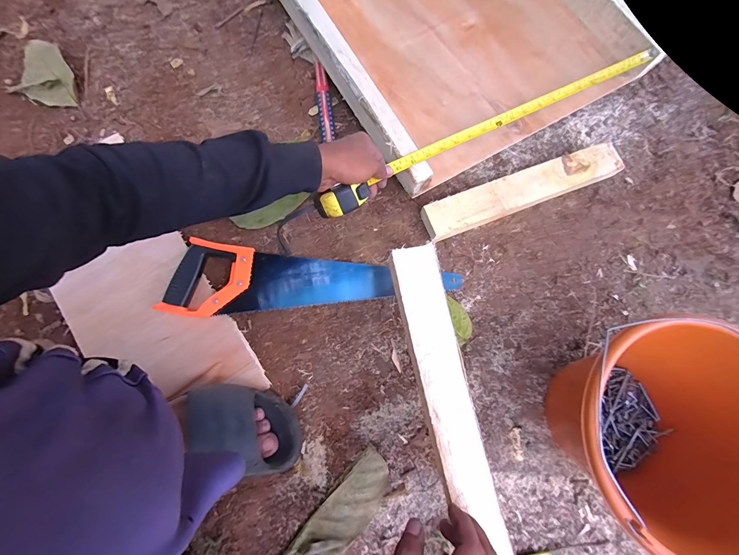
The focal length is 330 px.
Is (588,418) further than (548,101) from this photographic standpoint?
No

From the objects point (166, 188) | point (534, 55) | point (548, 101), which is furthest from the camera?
point (534, 55)

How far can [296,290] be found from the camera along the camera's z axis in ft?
1.70

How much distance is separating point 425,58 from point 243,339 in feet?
1.89

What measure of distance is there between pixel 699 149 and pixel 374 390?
0.74 meters

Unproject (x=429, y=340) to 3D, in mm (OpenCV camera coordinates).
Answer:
(65, 69, 355)

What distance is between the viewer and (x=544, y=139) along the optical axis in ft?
1.98

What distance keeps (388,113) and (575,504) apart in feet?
2.09

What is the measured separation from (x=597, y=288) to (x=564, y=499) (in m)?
0.32

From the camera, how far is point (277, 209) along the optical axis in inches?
21.59

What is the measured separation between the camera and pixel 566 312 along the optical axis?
1.747 ft

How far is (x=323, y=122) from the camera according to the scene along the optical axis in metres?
0.58

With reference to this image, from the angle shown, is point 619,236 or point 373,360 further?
point 619,236

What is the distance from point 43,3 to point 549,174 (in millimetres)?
1072

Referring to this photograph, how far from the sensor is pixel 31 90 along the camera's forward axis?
61.5 cm

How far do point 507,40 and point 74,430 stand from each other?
0.77m

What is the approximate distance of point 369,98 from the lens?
511 millimetres

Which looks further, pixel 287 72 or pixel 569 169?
pixel 287 72

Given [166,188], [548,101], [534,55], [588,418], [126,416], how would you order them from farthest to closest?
[534,55] → [548,101] → [588,418] → [166,188] → [126,416]

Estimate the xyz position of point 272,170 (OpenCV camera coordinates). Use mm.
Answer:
(-105, -116, 354)

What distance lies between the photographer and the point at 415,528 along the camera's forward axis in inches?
11.87

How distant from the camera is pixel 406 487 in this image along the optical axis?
18.32 inches

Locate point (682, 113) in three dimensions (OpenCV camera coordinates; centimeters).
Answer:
(59.8, -31.4, 62.6)
